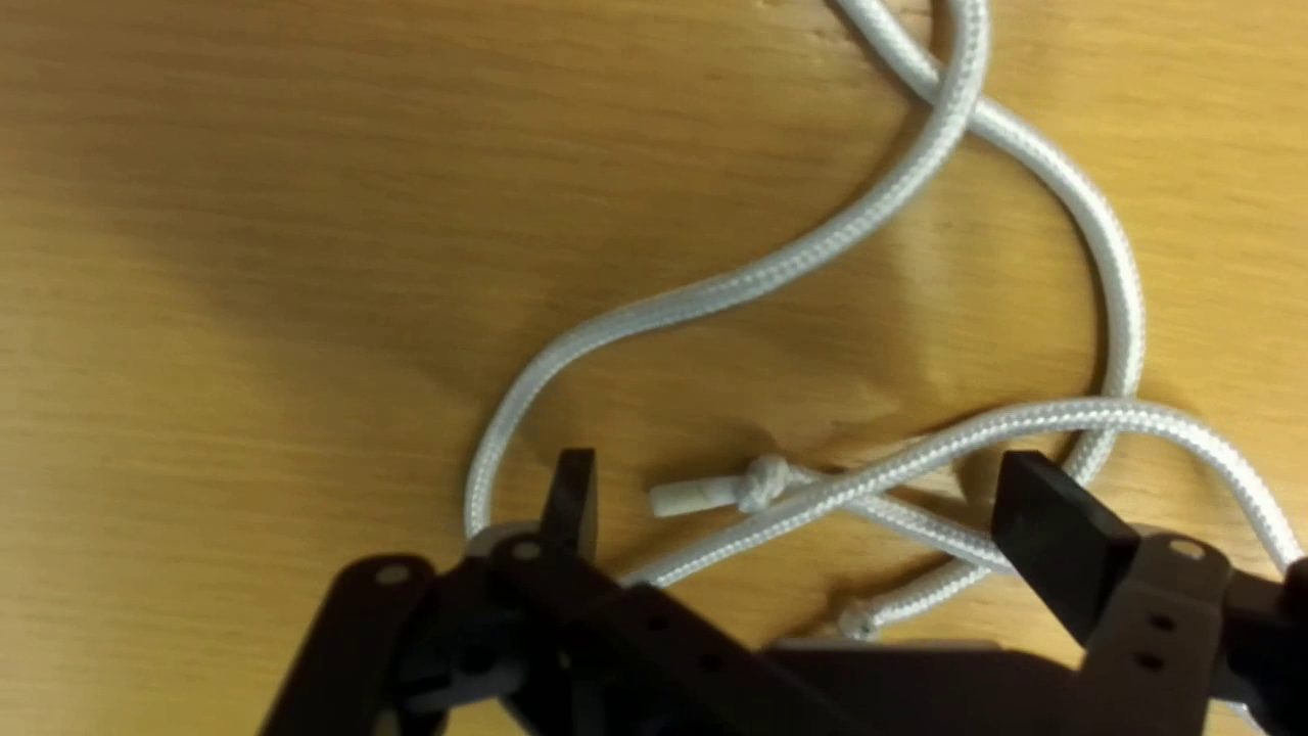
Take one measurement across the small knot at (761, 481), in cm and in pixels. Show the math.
Real span ~ 1.4 cm
Edges: (737, 504), (785, 461)
Span in pixels = sqrt((785 - 737)**2 + (504 - 461)**2) = 64 px
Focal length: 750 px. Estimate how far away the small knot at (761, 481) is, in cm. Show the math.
Depth = focal length * real span / span in pixels = 750 * 1.4 / 64 = 16.4 cm
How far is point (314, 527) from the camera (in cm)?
18.2
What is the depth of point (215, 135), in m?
0.150
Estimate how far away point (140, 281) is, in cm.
16.2
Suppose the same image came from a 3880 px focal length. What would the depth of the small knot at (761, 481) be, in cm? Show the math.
Depth = focal length * real span / span in pixels = 3880 * 1.4 / 64 = 84.9 cm
